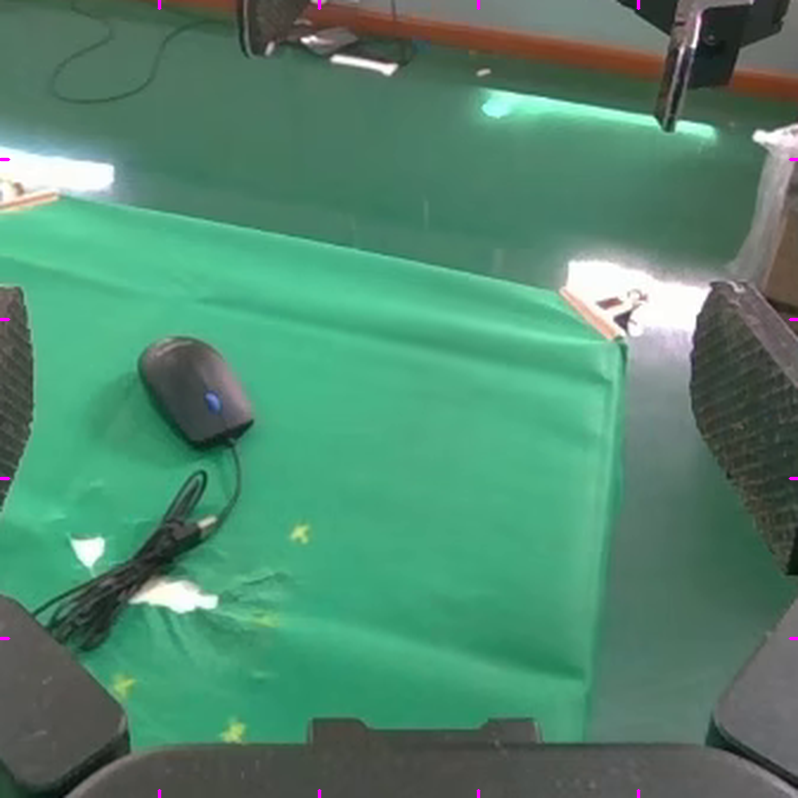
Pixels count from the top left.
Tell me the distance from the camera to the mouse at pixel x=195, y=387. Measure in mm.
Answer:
That's 724 millimetres.
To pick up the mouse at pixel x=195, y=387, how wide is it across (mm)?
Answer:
60 millimetres wide.
